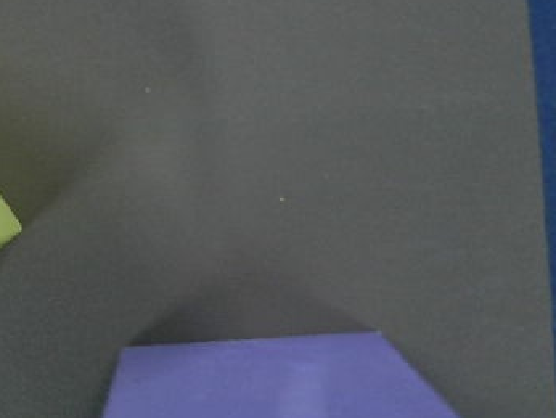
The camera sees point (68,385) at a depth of 18 cm.
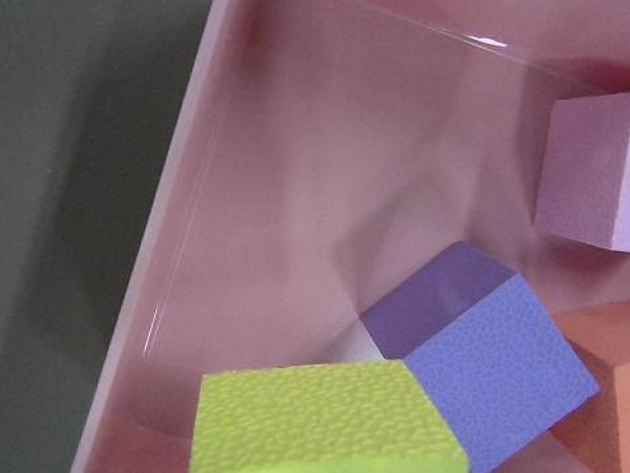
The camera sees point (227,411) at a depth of 13 cm.
